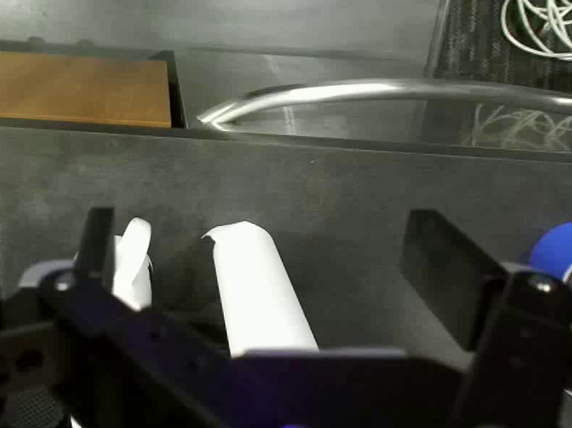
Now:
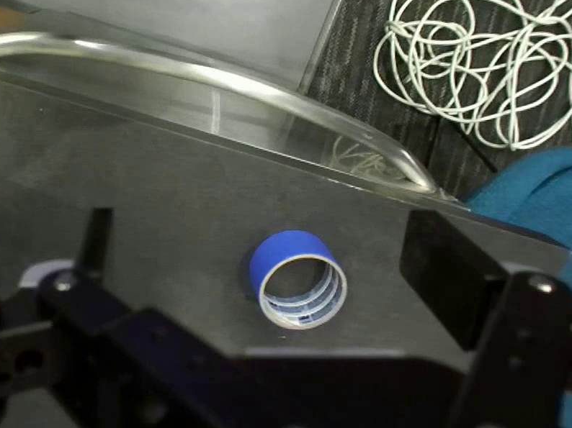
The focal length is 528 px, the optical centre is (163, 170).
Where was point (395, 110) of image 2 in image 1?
[534, 65]
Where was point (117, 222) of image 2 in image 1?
[397, 249]
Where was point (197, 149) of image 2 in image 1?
[463, 165]
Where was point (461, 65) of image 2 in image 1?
out of view
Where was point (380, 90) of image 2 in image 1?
[514, 49]
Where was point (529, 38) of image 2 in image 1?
out of view
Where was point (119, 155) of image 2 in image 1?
[389, 187]
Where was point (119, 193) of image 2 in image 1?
[393, 222]
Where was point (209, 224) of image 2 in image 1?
[484, 233]
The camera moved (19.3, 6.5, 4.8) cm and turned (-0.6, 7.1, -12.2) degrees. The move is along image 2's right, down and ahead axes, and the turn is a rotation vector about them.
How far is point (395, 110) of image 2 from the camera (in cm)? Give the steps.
Match in image 1: (534, 65)
Lens distortion: small
Without the rotation = (534, 65) rotated by (0.6, -7.1, 12.2) degrees = (457, 136)
Shift in x = 457 - 395 = 62 px
Pixels from centre = 457 - 163 = 294 px
Depth = (focal length × move right - pixels from centre × move ahead) / shift = (528 × 19.3 - 294 × 4.8) / 62 = (10190.4 - 1411.2) / 62 = 8779.2 / 62 = 141.6 cm
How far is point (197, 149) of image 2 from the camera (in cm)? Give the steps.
Match in image 1: (463, 165)
Lens distortion: small
Without the rotation = (463, 165) rotated by (0.6, -7.1, 12.2) degrees = (377, 213)
Shift in x = 377 - 197 = 180 px
Pixels from centre = 377 - 163 = 214 px
Depth = (focal length × move right - pixels from centre × move ahead) / shift = (528 × 19.3 - 214 × 4.8) / 180 = (10190.4 - 1027.2) / 180 = 9163.2 / 180 = 50.9 cm
